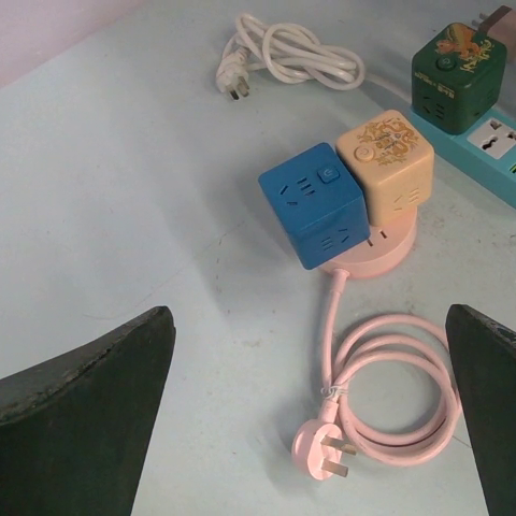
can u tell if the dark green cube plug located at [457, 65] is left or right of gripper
right
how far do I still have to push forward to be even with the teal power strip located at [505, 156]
22.2 centimetres
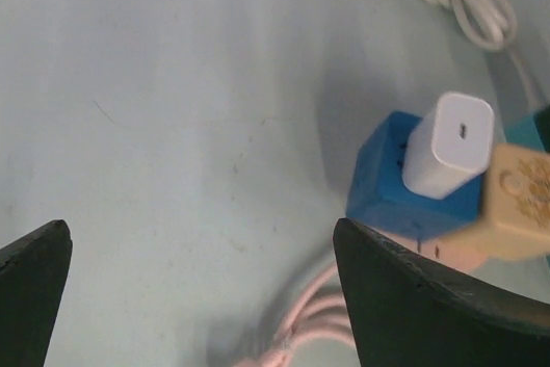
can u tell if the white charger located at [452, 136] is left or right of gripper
right
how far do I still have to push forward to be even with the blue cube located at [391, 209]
7.2 centimetres
